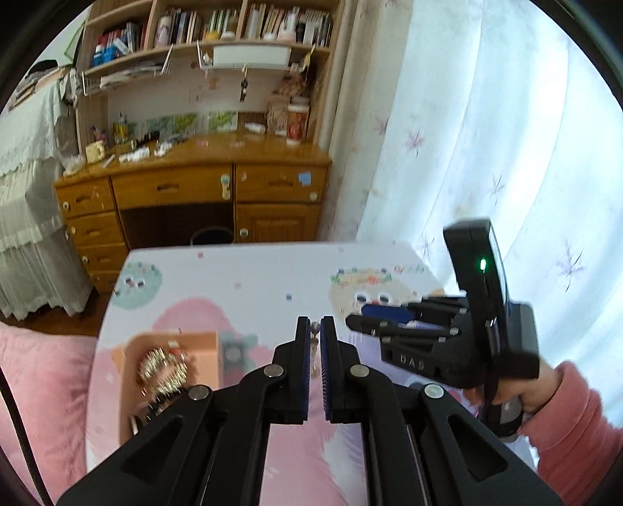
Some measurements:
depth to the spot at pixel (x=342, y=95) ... 0.695 m
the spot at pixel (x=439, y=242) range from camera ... 0.472 m
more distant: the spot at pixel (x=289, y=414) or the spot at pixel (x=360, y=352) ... the spot at pixel (x=360, y=352)
